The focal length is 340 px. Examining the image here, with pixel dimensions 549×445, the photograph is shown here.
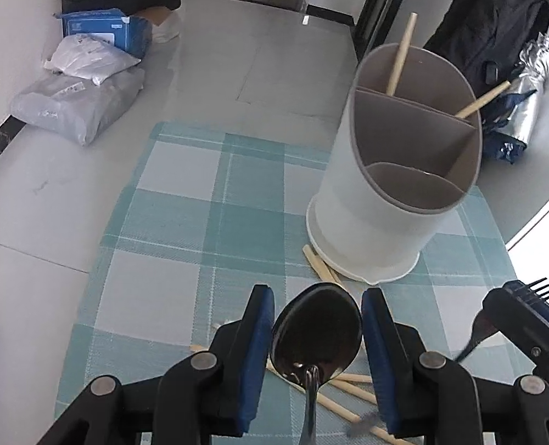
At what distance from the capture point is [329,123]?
1.190 metres

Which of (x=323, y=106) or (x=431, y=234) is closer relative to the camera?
(x=431, y=234)

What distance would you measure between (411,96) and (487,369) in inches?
10.08

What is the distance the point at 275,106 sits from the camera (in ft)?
3.907

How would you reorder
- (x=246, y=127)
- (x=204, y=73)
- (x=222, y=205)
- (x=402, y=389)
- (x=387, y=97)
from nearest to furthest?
(x=402, y=389) < (x=387, y=97) < (x=222, y=205) < (x=246, y=127) < (x=204, y=73)

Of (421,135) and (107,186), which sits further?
(107,186)

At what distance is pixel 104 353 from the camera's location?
205 millimetres

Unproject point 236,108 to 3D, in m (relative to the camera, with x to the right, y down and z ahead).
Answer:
(-0.138, -0.397, 1.136)

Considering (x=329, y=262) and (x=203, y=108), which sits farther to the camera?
(x=203, y=108)

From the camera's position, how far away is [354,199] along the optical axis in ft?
0.751

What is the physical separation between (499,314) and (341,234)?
147 millimetres

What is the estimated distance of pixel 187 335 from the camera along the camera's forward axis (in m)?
0.230

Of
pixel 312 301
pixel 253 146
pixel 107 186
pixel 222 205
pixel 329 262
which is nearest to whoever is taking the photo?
pixel 312 301

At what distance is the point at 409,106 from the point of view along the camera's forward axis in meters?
0.224

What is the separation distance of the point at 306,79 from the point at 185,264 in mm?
1320

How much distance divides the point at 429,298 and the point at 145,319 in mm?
247

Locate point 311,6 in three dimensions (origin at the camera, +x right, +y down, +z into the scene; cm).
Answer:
(22.0, -151.8, 202.8)

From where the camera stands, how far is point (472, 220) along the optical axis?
37.4 centimetres

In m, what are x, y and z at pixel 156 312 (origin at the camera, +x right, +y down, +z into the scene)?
(-0.088, 0.066, 0.235)

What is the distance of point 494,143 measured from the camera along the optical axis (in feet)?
1.424

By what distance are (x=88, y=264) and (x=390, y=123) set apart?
2.256 feet

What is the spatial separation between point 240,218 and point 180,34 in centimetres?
155.3

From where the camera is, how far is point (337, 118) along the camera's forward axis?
1.226 meters
